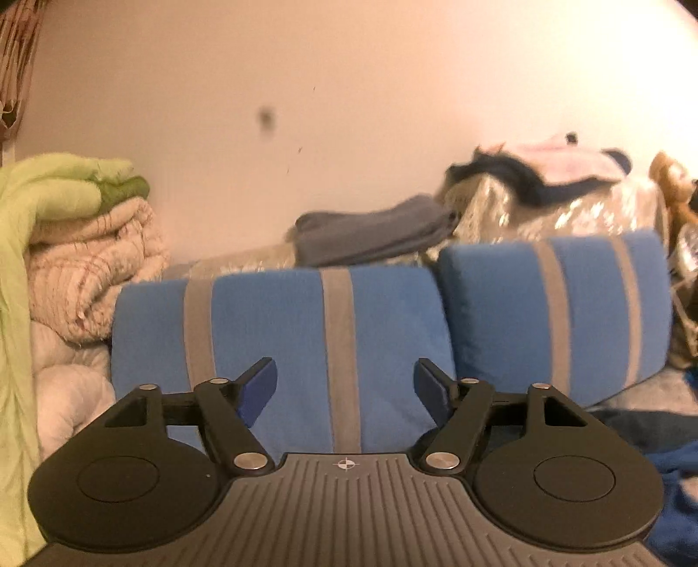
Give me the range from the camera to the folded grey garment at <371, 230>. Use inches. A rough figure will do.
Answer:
Around 24 in
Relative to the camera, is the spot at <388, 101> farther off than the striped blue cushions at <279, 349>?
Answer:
Yes
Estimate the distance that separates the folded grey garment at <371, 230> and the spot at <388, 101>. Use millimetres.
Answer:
Around 364 mm
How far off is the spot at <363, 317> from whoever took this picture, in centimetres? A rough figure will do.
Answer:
Around 46 cm
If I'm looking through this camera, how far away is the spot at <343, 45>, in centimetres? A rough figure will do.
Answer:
Around 64 cm
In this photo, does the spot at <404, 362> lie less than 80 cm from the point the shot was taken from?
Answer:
Yes
